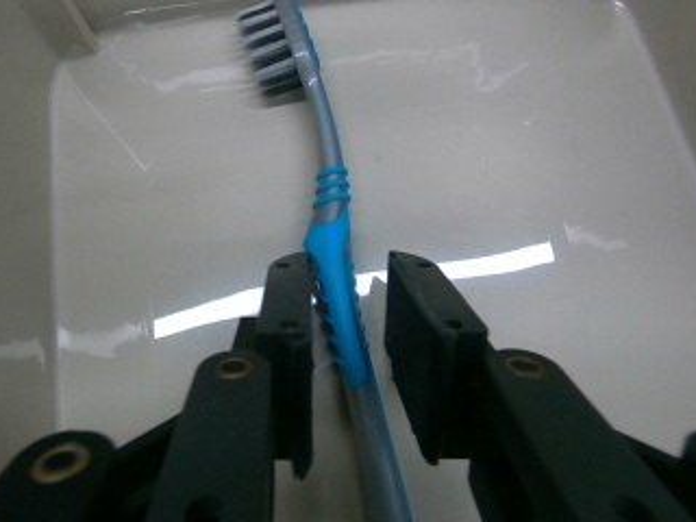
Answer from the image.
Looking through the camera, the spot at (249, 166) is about 125 mm away.
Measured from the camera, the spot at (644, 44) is 144 mm away.
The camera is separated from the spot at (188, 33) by 135 mm.
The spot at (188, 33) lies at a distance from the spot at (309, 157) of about 54 mm.
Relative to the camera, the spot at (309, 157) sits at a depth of 127 mm.
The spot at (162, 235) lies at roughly 119 mm from the camera.
